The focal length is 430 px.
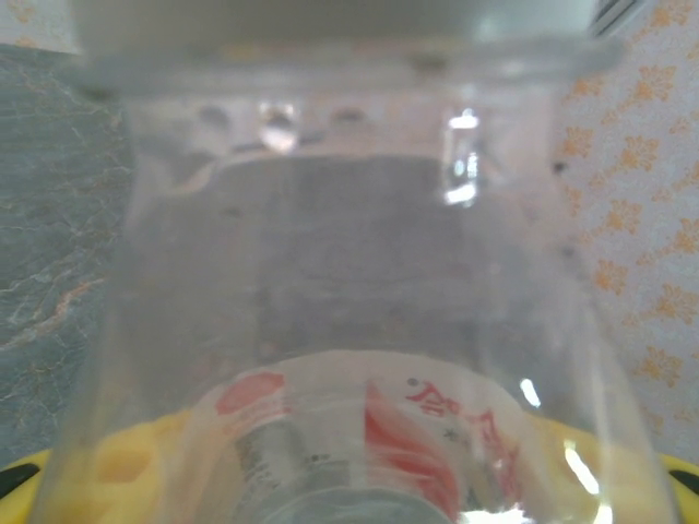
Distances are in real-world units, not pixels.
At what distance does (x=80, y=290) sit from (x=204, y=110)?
175 millimetres

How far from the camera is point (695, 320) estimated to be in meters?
0.570

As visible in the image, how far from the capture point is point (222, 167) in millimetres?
318

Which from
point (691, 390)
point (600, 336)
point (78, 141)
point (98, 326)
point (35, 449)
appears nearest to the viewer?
point (35, 449)

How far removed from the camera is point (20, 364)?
0.993 ft

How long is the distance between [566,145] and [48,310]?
737 mm

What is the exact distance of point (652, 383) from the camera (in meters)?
0.617

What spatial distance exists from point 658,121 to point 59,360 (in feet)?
2.466

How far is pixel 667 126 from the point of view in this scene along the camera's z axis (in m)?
0.580

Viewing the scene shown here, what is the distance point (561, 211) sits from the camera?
2.343ft

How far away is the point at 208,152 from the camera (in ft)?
1.049

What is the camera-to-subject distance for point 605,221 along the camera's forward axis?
65.8 cm

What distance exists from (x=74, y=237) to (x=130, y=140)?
12.1 cm

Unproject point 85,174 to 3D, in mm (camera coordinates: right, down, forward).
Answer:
(-235, -81, 388)

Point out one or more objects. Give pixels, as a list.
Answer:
- held bottle (350, 328)

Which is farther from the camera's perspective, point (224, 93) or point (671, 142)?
point (671, 142)

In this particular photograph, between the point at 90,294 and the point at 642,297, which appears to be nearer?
the point at 90,294

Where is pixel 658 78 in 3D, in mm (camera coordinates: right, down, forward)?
(432, -255, 586)
